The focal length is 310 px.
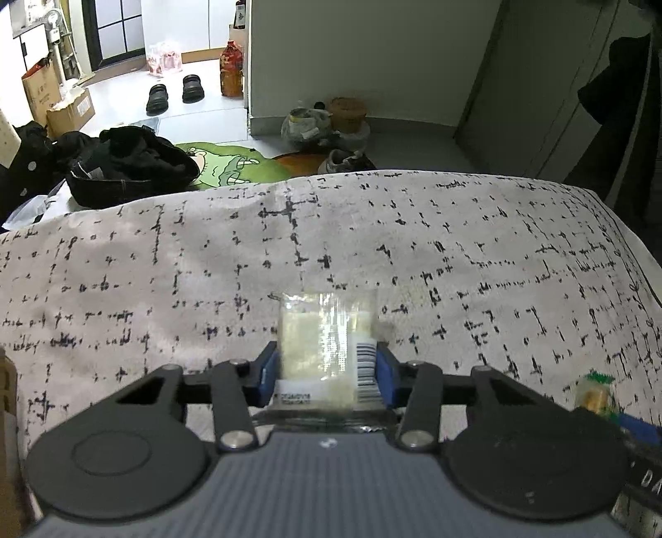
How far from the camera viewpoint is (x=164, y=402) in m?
0.069

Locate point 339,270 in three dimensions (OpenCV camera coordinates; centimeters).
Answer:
(0.7, -0.4, 19.9)

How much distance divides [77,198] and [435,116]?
1.356 meters

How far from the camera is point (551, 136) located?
0.745m

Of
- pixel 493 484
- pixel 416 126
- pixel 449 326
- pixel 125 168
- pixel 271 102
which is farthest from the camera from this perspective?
pixel 416 126

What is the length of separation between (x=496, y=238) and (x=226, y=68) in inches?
57.79

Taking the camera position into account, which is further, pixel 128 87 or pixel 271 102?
pixel 128 87

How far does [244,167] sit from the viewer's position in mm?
958

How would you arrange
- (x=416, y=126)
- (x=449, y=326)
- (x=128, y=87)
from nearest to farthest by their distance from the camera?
(x=449, y=326)
(x=416, y=126)
(x=128, y=87)

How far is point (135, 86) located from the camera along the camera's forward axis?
4.591ft

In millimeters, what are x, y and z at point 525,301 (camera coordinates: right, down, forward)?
(144, 18, 192)

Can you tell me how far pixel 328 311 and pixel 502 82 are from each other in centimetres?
127.0

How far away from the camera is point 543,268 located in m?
0.207

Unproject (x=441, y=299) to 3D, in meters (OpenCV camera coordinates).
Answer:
(0.074, 0.016, 0.191)

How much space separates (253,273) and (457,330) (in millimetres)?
134

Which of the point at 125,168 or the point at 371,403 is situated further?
the point at 125,168

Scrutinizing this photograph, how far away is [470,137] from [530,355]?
50.83 inches

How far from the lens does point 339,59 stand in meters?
0.904

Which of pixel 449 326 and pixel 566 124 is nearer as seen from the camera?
pixel 449 326

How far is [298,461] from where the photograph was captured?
0.053 m

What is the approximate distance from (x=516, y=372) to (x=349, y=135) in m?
1.018

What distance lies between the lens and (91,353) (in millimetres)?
149

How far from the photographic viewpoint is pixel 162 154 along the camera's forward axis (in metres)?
0.766
